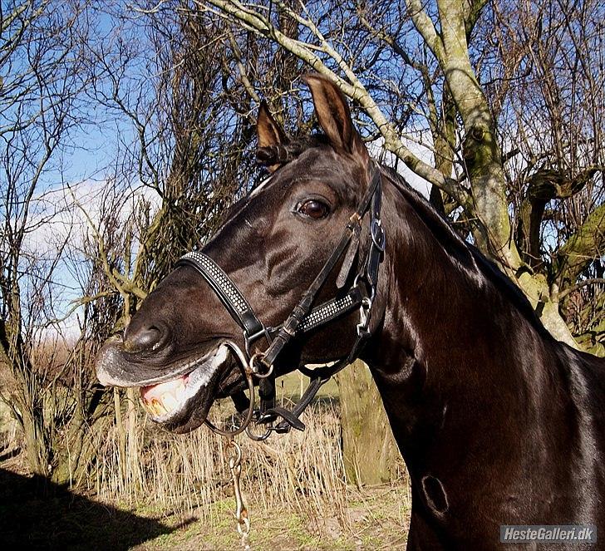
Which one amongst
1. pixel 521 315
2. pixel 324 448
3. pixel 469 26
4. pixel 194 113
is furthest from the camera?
pixel 194 113

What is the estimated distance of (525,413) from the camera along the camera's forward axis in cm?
185

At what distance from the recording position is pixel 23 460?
30.1 feet

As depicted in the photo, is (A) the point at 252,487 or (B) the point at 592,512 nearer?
(B) the point at 592,512

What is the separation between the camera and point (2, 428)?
34.2ft

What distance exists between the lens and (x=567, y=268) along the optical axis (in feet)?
15.3

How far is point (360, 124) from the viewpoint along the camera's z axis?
21.9ft

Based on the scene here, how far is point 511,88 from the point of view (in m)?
4.50

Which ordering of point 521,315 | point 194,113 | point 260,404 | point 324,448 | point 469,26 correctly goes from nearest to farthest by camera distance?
point 260,404
point 521,315
point 469,26
point 324,448
point 194,113

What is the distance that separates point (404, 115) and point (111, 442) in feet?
20.6

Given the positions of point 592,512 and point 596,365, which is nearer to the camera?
point 592,512

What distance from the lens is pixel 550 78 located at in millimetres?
3988

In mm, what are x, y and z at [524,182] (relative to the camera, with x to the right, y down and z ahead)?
(1838, -770, 4652)

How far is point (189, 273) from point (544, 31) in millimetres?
3773

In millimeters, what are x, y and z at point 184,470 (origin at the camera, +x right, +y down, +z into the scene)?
(-1574, 2614, 7531)

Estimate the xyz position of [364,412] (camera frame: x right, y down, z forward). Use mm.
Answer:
(810, 1793, 7359)

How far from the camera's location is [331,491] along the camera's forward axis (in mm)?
6730

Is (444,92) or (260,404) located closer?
(260,404)

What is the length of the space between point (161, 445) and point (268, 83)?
18.2 feet

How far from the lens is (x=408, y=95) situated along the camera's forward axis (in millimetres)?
6570

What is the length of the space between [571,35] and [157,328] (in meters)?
3.58

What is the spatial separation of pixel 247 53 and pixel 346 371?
15.8 feet

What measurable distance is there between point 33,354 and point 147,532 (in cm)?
347
